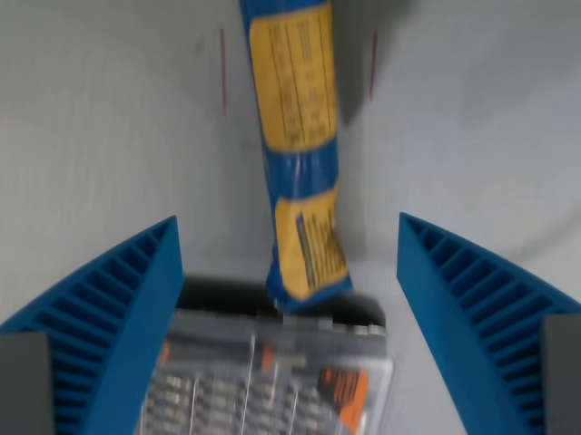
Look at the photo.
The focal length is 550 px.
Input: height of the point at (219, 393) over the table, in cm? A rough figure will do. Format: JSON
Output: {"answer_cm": 2}
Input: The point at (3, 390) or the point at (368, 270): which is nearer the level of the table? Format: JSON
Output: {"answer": "point at (368, 270)"}
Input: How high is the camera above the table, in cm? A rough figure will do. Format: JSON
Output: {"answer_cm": 24}
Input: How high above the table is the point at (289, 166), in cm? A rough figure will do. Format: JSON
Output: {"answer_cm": 3}
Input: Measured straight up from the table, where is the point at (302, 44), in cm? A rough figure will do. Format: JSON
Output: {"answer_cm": 4}
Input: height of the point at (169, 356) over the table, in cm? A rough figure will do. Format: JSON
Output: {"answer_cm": 2}
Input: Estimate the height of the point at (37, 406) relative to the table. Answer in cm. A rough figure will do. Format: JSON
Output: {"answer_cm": 18}
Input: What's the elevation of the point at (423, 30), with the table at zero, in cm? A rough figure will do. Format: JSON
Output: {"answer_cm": 0}
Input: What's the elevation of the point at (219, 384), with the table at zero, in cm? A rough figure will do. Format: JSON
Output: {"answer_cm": 2}
